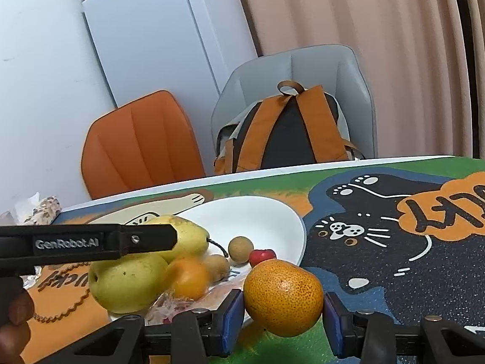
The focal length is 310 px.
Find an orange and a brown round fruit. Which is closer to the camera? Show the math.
Orange: pixel (281, 294), depth ≈ 13.1 cm
Brown round fruit: pixel (239, 249), depth ≈ 30.7 cm
Comparison: 13.1 < 30.7
Answer: orange
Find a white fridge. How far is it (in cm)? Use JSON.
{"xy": [170, 27], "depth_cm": 92.7}
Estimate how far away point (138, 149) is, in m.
1.096
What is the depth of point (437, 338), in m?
0.077
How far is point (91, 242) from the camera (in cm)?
13.1
